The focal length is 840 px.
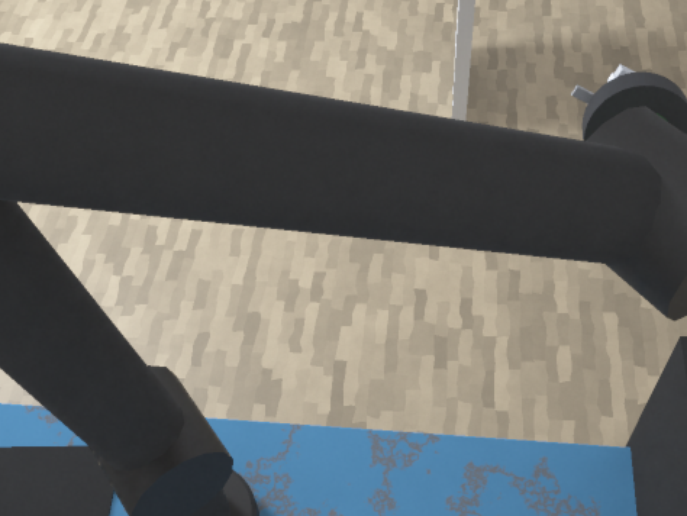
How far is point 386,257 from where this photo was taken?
1.90 m

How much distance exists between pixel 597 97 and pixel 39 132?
433mm

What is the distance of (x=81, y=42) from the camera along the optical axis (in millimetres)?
2435

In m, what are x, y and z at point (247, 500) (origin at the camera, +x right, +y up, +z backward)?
(-0.095, -0.239, -0.822)

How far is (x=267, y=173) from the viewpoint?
38.9 centimetres

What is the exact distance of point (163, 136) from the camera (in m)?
0.37

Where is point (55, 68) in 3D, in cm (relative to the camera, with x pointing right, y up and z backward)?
(-12.3, 8.1, -36.4)

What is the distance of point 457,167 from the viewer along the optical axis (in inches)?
16.61

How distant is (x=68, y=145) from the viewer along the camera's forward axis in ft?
1.18

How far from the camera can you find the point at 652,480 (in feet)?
2.54

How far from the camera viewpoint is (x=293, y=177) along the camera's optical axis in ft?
1.29

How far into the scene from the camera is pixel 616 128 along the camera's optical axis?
19.38 inches

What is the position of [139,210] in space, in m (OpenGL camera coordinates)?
(-0.094, 0.022, -0.392)
